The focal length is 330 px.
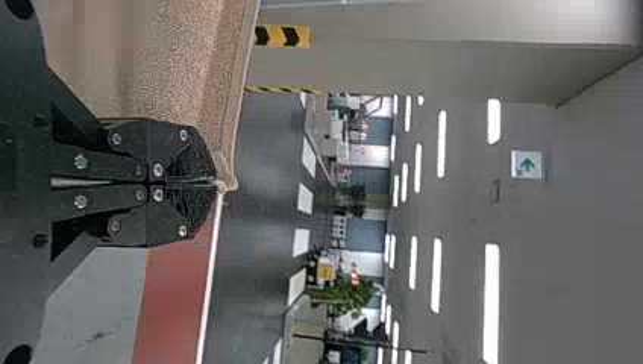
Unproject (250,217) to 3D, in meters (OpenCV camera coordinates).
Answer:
(-0.869, 0.427, 3.792)

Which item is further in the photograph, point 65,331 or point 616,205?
point 616,205

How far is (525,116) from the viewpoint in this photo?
10.216 ft

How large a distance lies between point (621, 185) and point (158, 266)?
9.275ft

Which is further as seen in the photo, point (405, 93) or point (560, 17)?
point (405, 93)

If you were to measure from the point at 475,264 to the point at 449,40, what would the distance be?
3.143 m

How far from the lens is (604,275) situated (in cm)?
200.6

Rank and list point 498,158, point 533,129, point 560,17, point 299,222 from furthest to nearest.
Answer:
point 299,222 > point 498,158 > point 533,129 > point 560,17

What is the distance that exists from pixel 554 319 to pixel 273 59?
2823 mm

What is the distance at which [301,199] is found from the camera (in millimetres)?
7050

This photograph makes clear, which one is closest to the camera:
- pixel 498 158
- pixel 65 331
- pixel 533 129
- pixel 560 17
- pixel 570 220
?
pixel 65 331

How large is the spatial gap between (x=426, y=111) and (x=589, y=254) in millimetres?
6553

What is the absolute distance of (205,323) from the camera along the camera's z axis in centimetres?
273.6

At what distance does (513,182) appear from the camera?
327.5 centimetres

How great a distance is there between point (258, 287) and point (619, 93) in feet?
13.171

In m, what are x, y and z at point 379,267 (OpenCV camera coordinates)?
(2.505, 4.090, 15.449)

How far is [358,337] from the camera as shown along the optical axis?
231.16 inches

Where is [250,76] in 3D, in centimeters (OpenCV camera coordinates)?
(-59.4, -81.8, 258.4)

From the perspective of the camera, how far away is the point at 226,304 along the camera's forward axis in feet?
10.586

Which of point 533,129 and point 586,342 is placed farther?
point 533,129

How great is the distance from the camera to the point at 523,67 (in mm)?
2111

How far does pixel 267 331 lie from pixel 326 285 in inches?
150.42

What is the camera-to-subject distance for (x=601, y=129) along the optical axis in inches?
82.94
